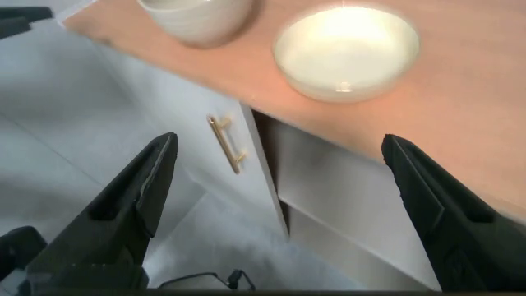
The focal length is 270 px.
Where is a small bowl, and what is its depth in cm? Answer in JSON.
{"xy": [348, 48], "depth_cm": 29.5}
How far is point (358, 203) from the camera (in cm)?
55.7
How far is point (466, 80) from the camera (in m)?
0.24
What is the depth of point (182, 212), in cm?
103.3
